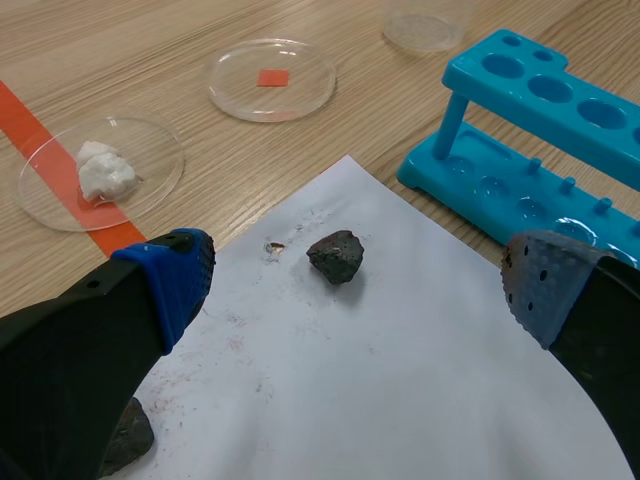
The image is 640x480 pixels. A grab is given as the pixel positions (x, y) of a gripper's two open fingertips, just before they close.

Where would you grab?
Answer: [[48, 158], [170, 190]]

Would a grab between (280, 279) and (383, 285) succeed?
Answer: No

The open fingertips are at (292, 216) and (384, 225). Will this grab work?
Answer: No

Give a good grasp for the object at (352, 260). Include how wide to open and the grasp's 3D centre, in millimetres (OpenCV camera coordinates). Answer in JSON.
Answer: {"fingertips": [[284, 257], [383, 268]], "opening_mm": 48, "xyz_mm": [5, 8, 191]}

